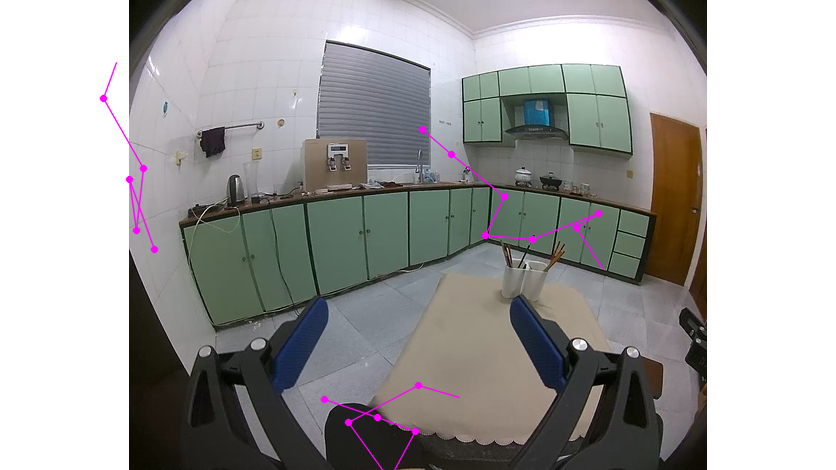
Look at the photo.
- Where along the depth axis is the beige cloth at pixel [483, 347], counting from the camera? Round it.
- 0.5 m
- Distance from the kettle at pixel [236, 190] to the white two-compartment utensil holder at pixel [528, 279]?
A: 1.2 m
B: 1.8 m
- B
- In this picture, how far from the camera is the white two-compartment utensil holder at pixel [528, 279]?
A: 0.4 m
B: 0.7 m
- B
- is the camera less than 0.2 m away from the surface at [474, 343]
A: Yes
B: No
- B
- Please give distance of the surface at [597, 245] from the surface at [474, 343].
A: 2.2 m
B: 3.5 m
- A
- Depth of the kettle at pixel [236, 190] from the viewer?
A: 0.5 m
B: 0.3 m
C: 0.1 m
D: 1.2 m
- D
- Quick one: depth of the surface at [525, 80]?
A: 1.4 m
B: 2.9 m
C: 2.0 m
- C
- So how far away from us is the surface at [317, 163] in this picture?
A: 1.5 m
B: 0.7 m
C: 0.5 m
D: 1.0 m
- A
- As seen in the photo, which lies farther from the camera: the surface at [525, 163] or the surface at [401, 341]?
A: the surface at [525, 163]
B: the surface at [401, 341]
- A
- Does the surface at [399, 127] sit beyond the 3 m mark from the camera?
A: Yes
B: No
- B
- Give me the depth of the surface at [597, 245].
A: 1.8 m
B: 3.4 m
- A
